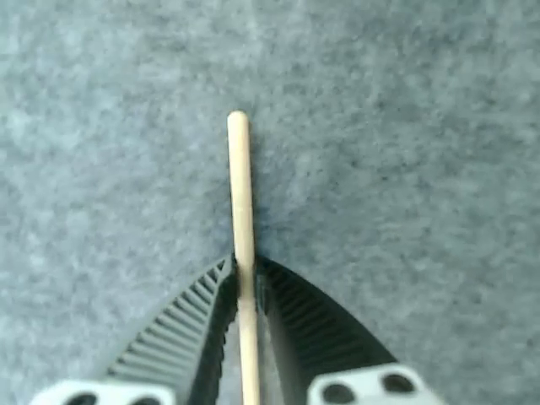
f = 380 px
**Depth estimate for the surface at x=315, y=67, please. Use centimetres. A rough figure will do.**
11 cm

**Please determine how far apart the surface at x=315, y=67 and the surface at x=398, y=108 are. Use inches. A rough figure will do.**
1 in

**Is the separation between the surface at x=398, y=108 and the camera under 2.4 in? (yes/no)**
No

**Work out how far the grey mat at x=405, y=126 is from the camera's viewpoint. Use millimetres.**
113 mm

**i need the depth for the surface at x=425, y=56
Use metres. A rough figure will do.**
0.11 m

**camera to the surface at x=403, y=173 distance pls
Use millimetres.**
117 mm

